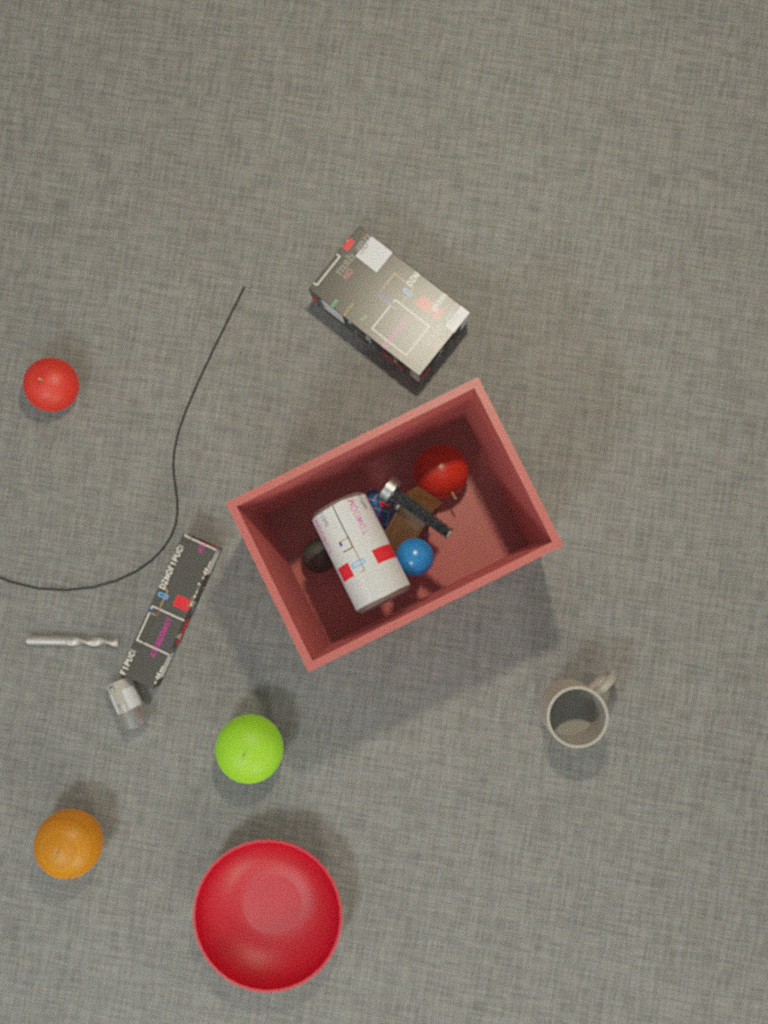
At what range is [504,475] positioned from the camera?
122.5cm

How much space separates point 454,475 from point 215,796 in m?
0.504

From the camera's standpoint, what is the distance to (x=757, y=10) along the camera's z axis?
1343mm

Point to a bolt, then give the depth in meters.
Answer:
(412,506), 1.171 meters

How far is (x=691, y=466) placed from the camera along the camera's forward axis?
4.327 feet

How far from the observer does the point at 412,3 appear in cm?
135.6

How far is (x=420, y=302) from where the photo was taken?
1274 mm

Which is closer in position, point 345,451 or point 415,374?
point 345,451

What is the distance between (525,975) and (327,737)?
38.2 centimetres

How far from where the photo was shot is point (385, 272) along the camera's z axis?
4.189ft

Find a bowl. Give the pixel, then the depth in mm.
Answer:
(267, 915), 1305 mm

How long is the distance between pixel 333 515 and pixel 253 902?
0.523 m

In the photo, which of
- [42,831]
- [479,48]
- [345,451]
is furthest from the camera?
[479,48]

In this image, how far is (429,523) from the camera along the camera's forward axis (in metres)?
1.172

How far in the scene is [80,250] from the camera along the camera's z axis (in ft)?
4.443

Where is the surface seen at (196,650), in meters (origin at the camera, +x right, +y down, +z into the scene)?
(-0.238, 0.176, 1.326)

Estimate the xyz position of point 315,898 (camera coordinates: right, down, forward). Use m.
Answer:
(-0.085, 0.481, 1.301)

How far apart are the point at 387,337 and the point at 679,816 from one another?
2.280ft

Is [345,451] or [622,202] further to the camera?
[622,202]
